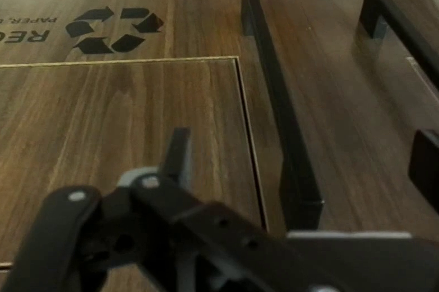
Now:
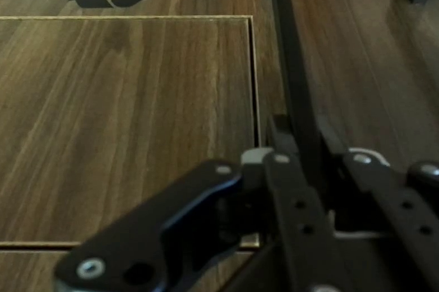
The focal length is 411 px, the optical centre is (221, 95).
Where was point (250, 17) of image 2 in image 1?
[236, 57]
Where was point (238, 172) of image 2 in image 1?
on the gripper
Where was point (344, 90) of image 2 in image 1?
[322, 115]
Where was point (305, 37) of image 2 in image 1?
[285, 72]
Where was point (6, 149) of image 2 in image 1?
[36, 181]
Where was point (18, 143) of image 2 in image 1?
[46, 176]
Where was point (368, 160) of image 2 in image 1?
on the gripper
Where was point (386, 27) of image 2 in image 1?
[352, 60]
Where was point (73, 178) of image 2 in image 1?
hidden
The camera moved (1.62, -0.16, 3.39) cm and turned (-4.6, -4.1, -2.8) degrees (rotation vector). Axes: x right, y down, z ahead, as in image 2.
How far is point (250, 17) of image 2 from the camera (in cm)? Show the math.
In image 1: (236, 57)
Lens distortion: small
Without the rotation = (236, 57) rotated by (4.6, 4.1, 2.8) degrees = (269, 25)
Parallax in x = 269 - 250 = 19 px
Pixels from centre = 269 - 221 = 48 px
Depth = (focal length · move right - pixels from centre · move ahead) / parallax = (411 · 1.62 - 48 · 3.39) / 19 = (665.82 - 162.72) / 19 = 503.1 / 19 = 26.5 cm
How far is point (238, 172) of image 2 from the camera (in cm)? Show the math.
In image 1: it moves with the camera, so can't triangulate
Estimated depth ≈ 11.8 cm
